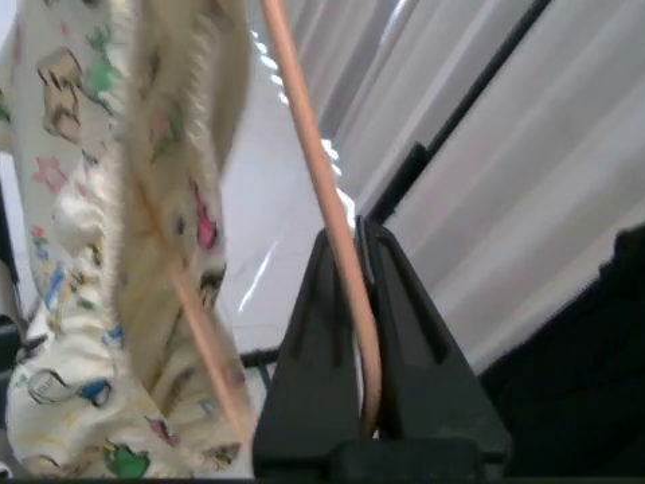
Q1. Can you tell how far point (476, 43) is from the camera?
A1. Roughly 1331 millimetres

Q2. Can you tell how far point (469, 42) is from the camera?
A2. Roughly 1350 millimetres

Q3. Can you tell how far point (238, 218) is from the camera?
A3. Roughly 1484 millimetres

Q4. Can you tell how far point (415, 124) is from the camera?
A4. Roughly 1564 millimetres

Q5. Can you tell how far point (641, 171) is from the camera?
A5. Roughly 998 millimetres

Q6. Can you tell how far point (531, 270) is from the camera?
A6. Roughly 1232 millimetres

